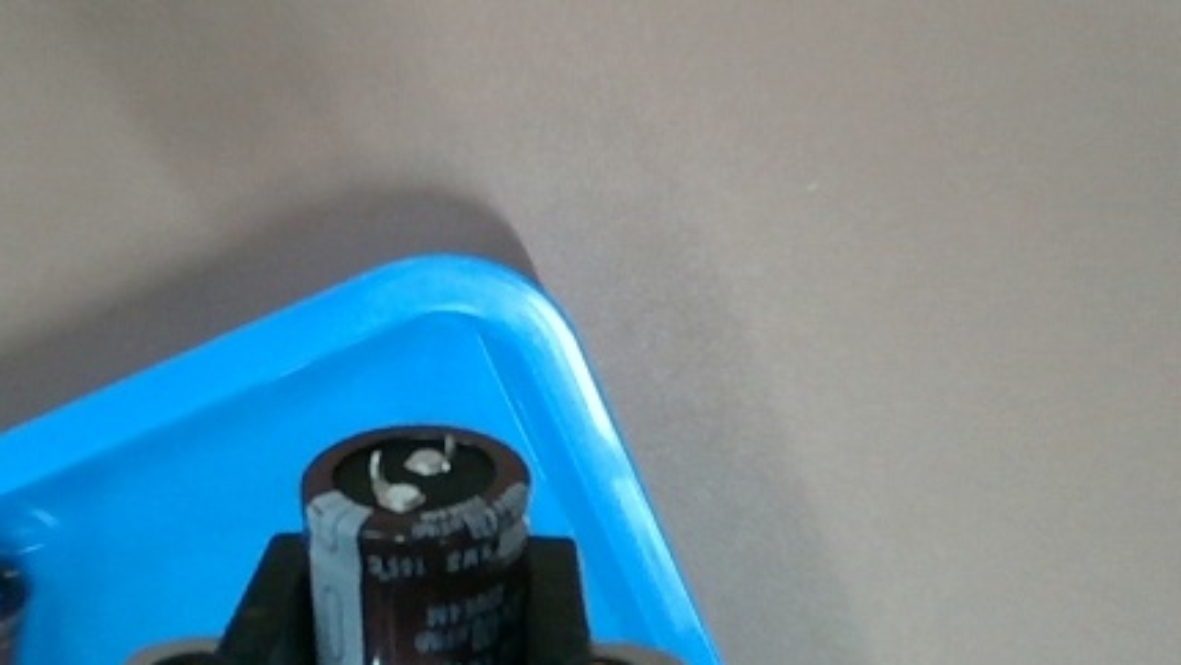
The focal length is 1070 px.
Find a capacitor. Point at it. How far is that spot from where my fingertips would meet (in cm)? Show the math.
Where the fingertips would meet: pixel (419, 634), depth ≈ 16.4 cm
Capacitor: pixel (413, 506), depth ≈ 13.3 cm
Forward = object depth - fingertip depth = 13.3 - 16.4 = -3.1 cm
Right of the fingertips ≈ 0.1 cm
Down from the fingertips ≈ -2.8 cm
Total distance = √(forward² + right² + down²) = √((-3.1)² + 0.1² + (-2.8)²) = 4.2 cm
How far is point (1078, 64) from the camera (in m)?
0.28
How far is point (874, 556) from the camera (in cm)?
31.8
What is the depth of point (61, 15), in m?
0.26
